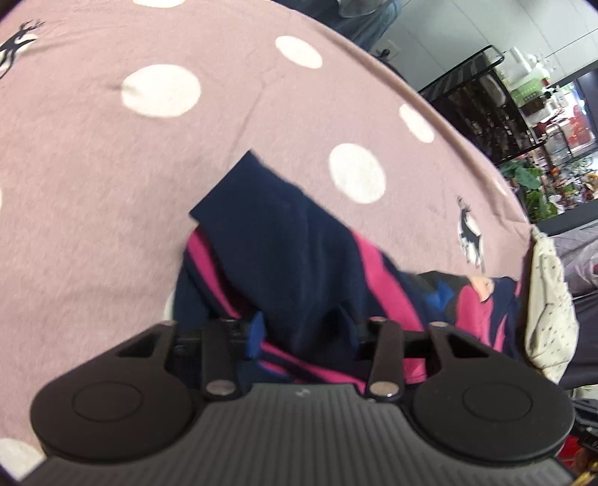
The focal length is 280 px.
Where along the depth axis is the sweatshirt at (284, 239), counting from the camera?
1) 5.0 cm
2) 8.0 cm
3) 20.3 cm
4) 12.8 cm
4
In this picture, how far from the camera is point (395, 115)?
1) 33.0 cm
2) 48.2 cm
1
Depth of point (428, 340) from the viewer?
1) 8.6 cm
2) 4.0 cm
1
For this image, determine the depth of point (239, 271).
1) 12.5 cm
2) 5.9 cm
1
